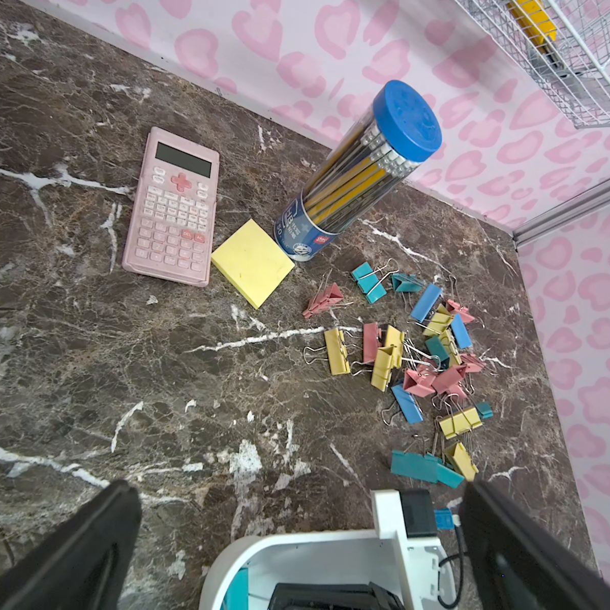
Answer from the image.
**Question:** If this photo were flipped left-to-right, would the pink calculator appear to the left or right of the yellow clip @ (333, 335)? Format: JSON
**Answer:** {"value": "right"}

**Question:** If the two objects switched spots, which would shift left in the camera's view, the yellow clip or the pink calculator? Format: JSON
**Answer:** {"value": "the yellow clip"}

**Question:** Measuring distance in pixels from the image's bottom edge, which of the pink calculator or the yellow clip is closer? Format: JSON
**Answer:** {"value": "the yellow clip"}

